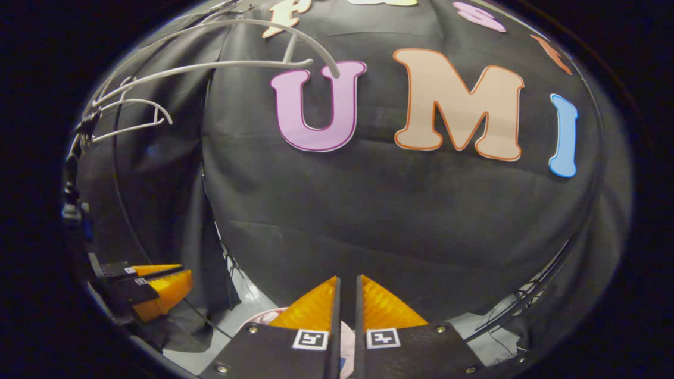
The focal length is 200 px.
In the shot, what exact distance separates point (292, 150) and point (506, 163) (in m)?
0.590

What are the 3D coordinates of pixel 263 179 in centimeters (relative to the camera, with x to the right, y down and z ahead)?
(-24.0, -3.8, 59.0)

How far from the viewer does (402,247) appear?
21.07 inches

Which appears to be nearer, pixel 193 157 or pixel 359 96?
pixel 359 96

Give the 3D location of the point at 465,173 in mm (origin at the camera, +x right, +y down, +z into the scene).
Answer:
(318, -51, 397)

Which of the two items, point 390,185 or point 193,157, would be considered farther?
point 193,157

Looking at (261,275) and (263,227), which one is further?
(261,275)

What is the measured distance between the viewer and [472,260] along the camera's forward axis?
47.1cm

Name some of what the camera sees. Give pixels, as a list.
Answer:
- floor (218, 347)
- hamper (258, 319)

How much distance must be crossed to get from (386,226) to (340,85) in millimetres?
454

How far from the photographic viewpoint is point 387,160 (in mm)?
452

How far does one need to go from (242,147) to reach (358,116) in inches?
15.48

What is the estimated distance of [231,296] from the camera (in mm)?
810

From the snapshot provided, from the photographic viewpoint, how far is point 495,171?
36.3 cm

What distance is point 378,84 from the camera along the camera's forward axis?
0.384 m

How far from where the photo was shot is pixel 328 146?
1.595 ft

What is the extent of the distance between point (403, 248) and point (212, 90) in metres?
0.908

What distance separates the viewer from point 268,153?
0.551 m
